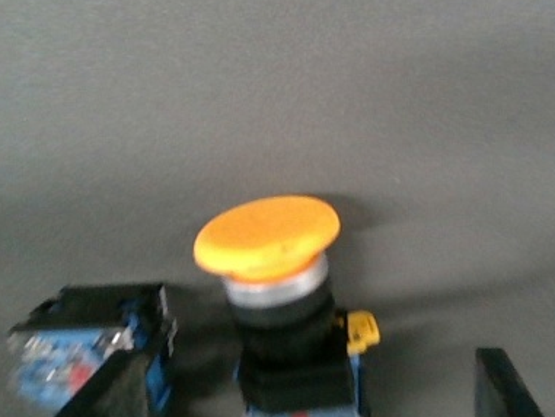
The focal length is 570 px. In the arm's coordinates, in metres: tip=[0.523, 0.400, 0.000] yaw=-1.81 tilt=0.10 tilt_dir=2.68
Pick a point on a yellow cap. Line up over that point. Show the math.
Yellow cap: at (262, 241)
Where the gripper would land: (299, 375)
Error right in the image: about -0.007 m
Error up in the image: about 0.045 m
Image right, in the arm's axes = (cos(yaw), sin(yaw)) = (cos(-1.81), sin(-1.81)) = (-0.237, -0.972)
Image up, in the arm's axes = (-sin(yaw), cos(yaw)) = (0.972, -0.237)
Move = error right * image right + error up * image up = -0.007 * (-0.237, -0.972) + 0.045 * (0.972, -0.237) = (0.045, -0.004) m
New position = tip + move = (0.523, 0.400) + (0.045, -0.004) = (0.568, 0.396) m
Length of the move = sqrt(0.045^2 + (-0.004)^2) = 0.045 m
Lined up before the move (within 0.02 m)? 0.045 >= 0.02, so no
